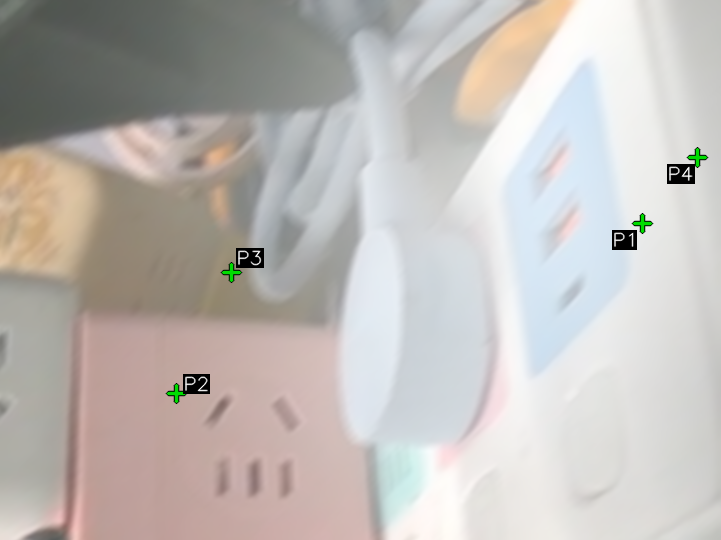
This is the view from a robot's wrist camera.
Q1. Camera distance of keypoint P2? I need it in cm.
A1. 24.3 cm

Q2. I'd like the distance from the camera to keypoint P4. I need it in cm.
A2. 14.1 cm

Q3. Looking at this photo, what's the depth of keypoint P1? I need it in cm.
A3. 14.6 cm

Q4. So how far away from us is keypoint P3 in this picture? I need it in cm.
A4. 36.4 cm

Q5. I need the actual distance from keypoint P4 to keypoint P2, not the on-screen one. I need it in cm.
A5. 13.4 cm

